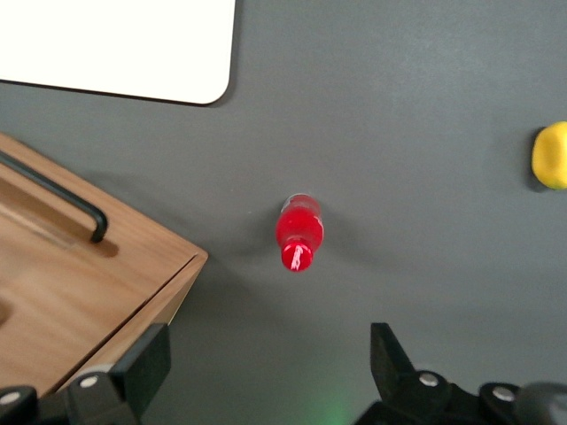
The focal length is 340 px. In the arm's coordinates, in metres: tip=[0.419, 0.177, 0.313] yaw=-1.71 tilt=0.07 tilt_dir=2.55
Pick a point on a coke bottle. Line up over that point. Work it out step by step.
Coke bottle: pixel (299, 232)
Spot straight below the gripper: (284, 231)
Offset right in the image ≈ 0.015 m
Offset up in the image ≈ -0.001 m
Image right, in the arm's axes = (cos(yaw), sin(yaw)) = (cos(-1.71), sin(-1.71)) = (-0.139, -0.990)
Image up, in the arm's axes = (-sin(yaw), cos(yaw)) = (0.990, -0.139)
Move = offset right × image right + offset up × image up = 0.015 × (-0.139, -0.990) + (-0.001) × (0.990, -0.139) = (-0.003, -0.015) m
Target = tip + move = (0.419, 0.177) + (-0.003, -0.015) = (0.416, 0.162) m
Distance to move = √((-0.003)² + (-0.015)²) = 0.015 m
Lined up to begin with (within 0.02 m)? 0.015 < 0.02, so yes
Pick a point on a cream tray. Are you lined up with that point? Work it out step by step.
Cream tray: pixel (115, 44)
Spot straight below the gripper: (284, 231)
Offset right in the image ≈ -0.216 m
Offset up in the image ≈ 0.215 m
Image right, in the arm's axes = (cos(yaw), sin(yaw)) = (cos(-1.71), sin(-1.71)) = (-0.139, -0.990)
Image up, in the arm's axes = (-sin(yaw), cos(yaw)) = (0.990, -0.139)
Move = offset right × image right + offset up × image up = -0.216 × (-0.139, -0.990) + 0.215 × (0.990, -0.139) = (0.243, 0.184) m
Target = tip + move = (0.419, 0.177) + (0.243, 0.184) = (0.662, 0.361) m
Distance to move = √(0.243² + 0.184²) = 0.305 m
Lined up (within 0.02 m)? 0.305 ≥ 0.02, so no
